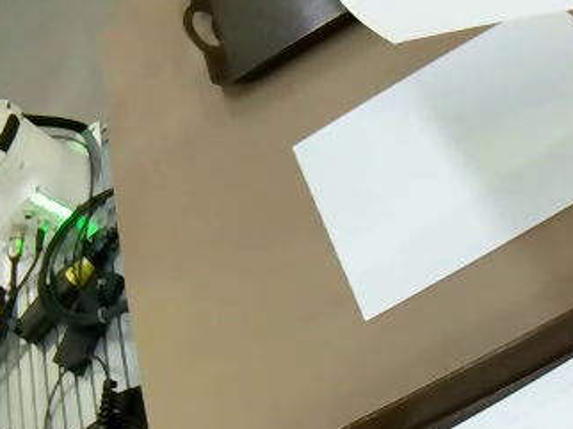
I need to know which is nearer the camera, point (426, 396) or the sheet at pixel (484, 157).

point (426, 396)

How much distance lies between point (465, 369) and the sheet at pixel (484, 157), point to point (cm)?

19.2 centimetres

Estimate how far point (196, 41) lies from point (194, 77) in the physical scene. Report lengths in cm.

4.5 centimetres

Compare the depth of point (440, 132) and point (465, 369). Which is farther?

point (440, 132)

